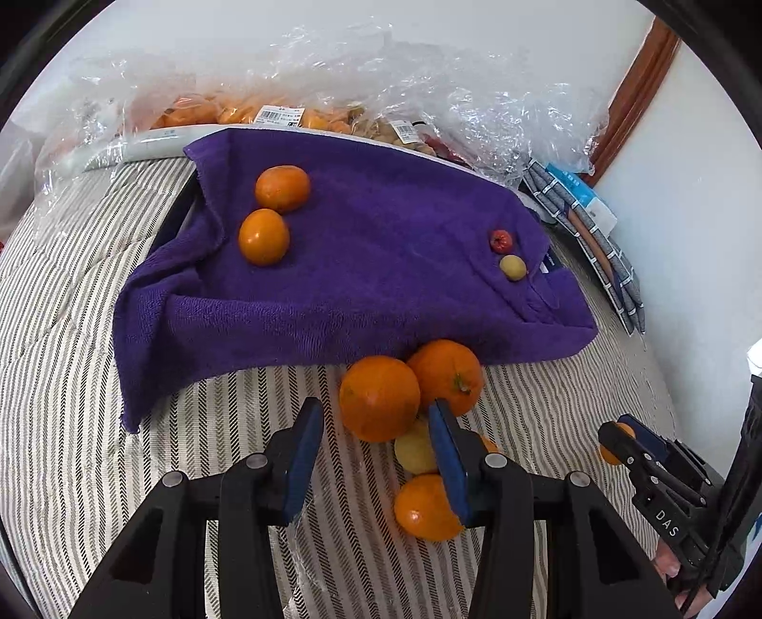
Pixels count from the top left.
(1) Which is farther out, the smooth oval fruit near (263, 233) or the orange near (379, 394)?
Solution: the smooth oval fruit
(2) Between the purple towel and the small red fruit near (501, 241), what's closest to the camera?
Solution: the purple towel
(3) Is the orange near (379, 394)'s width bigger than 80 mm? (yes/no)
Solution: no
